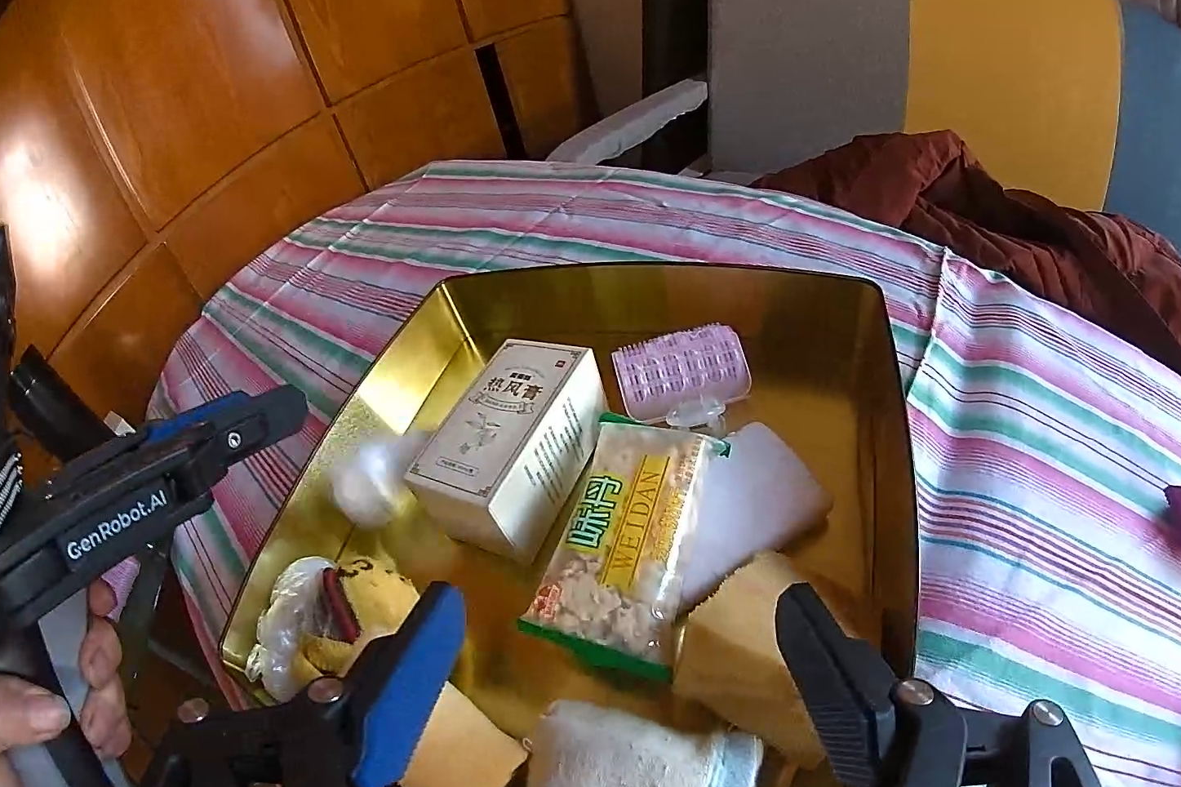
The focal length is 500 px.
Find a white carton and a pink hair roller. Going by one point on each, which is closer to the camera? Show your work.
White carton: at (510, 443), depth ≈ 20.6 cm
Pink hair roller: at (681, 368), depth ≈ 24.2 cm
Compare the depths: 20.6 < 24.2
Closer: white carton
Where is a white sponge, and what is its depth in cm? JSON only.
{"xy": [756, 509], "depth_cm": 20.1}
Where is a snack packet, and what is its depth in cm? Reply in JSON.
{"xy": [621, 543], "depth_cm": 17.8}
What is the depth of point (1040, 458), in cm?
20.4
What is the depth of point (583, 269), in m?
0.282
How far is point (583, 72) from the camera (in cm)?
109.1
